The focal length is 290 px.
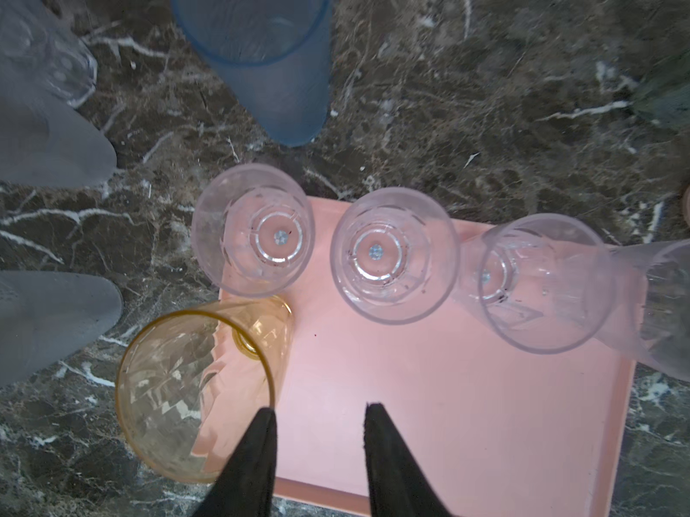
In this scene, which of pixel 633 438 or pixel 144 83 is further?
pixel 633 438

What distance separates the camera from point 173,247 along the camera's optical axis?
0.915ft

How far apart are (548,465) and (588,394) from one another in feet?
0.235

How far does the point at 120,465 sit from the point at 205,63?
1.293ft

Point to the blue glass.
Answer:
(266, 58)

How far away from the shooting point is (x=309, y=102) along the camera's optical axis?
0.203 m

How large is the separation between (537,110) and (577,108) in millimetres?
35

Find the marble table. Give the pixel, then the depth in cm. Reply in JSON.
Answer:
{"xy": [490, 112], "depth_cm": 28.3}

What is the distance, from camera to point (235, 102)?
0.277 m

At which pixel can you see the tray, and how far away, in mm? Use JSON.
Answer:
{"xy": [445, 425], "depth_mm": 287}

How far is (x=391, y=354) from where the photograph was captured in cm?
28.4

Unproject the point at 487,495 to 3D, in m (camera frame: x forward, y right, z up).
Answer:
(0.290, 0.133, -0.211)

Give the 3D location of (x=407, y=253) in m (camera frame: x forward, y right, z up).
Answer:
(0.276, 0.056, 0.005)

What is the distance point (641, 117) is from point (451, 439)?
327 millimetres

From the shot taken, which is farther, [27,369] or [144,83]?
[144,83]

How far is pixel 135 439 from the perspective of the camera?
138 millimetres

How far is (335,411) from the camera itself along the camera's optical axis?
0.932ft

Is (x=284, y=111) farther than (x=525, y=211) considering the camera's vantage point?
No

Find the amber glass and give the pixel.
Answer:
(176, 384)

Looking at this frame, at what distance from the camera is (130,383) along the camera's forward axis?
141 mm

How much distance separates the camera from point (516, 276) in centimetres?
28.2
